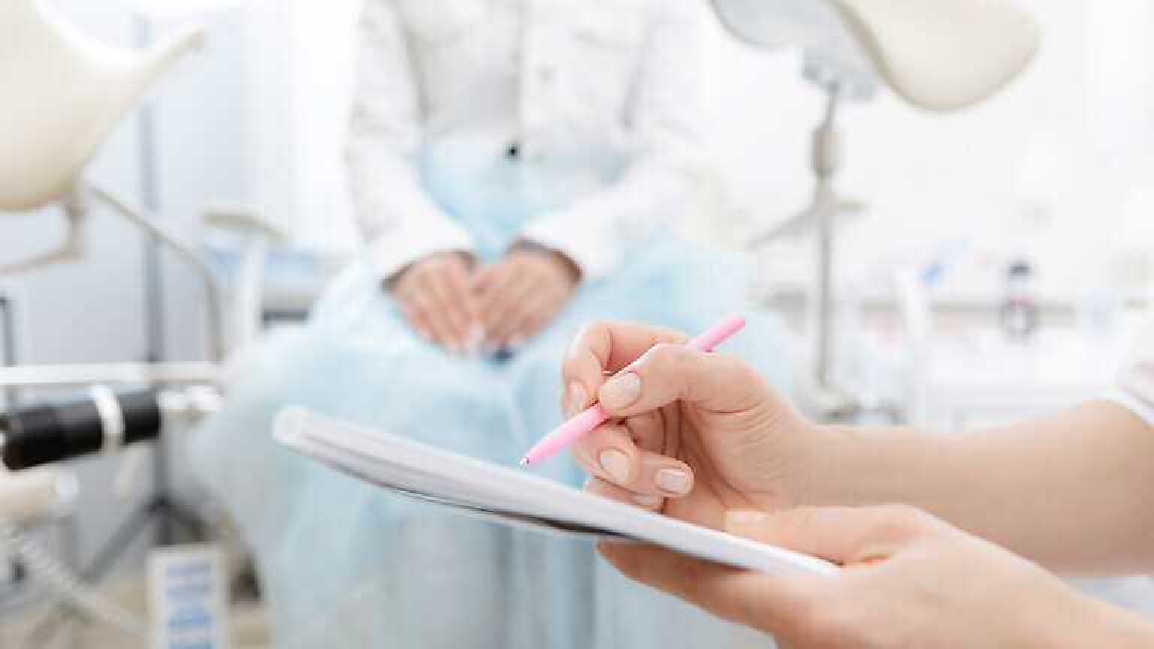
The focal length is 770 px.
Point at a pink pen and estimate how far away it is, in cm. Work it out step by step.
Location: (603, 415)
Edges: (522, 463), (744, 316)
Span in pixels = √((744 - 522)² + (463 - 316)²) = 266 px
Physical span ≈ 13.2 cm
Distance = focal length · physical span / span in pixels = 770 · 13.2 / 266 = 38.2 cm
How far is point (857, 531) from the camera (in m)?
0.36
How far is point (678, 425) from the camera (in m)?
0.45
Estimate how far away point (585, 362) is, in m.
0.39
